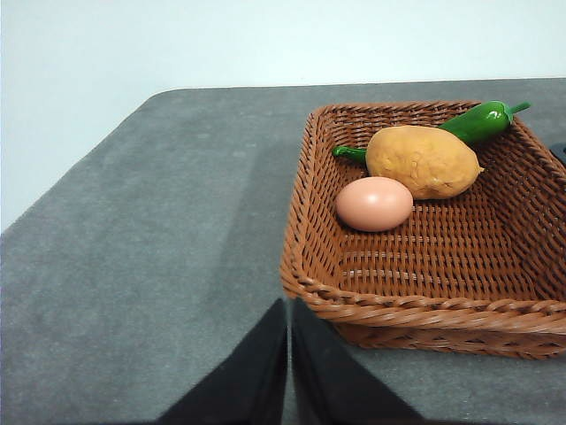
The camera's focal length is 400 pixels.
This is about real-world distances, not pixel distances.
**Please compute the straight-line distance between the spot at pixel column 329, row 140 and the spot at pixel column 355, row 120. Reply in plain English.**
Around 1.7 inches, point to point.

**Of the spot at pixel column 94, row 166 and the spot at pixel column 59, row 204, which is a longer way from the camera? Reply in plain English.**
I'd go with the spot at pixel column 94, row 166.

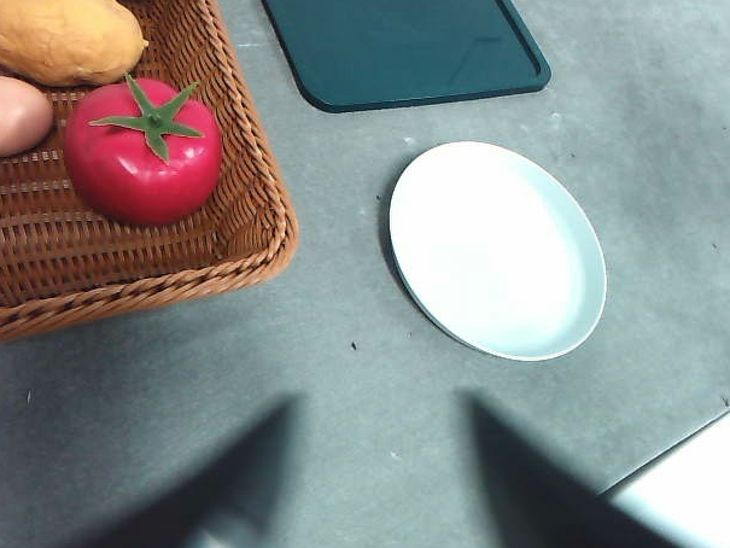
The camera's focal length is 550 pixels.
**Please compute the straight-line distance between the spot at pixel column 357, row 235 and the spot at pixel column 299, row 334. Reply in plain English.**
Around 3.5 inches, point to point.

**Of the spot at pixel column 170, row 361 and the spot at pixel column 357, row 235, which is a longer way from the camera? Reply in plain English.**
I'd go with the spot at pixel column 357, row 235.

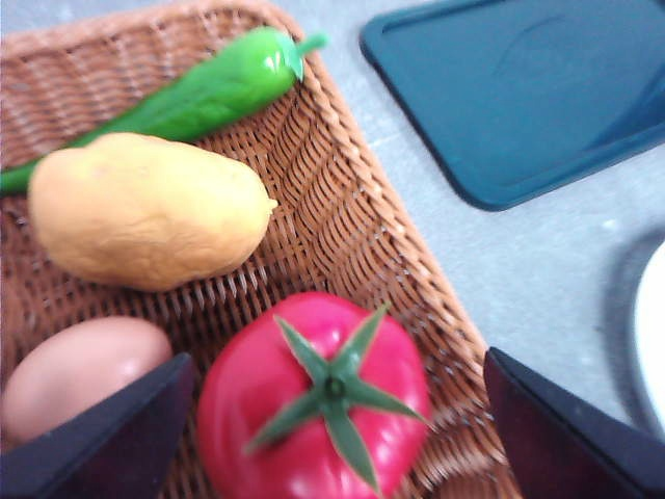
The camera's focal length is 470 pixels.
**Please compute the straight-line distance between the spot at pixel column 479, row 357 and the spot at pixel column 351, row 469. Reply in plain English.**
Around 2.6 inches, point to point.

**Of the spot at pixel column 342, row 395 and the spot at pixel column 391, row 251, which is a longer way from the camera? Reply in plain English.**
I'd go with the spot at pixel column 391, row 251.

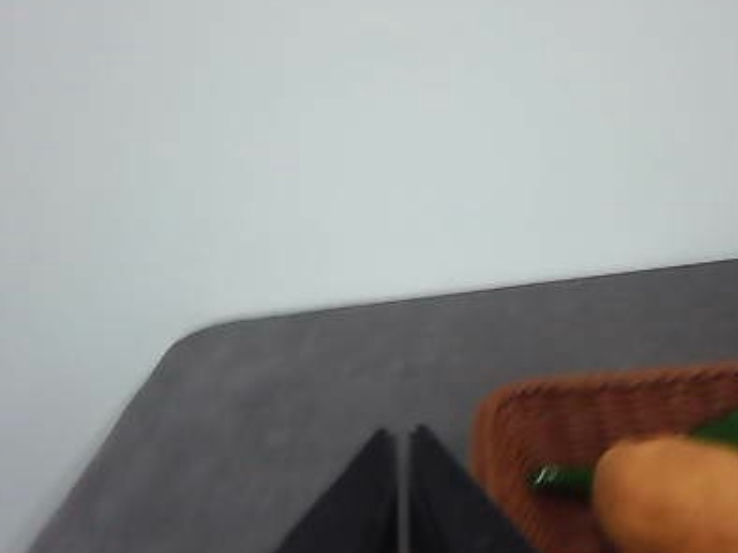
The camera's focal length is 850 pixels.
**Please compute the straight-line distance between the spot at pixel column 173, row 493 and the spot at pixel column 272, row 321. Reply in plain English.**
Around 10.3 inches, point to point.

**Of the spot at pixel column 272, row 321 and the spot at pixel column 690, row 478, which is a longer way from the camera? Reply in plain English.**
I'd go with the spot at pixel column 272, row 321.

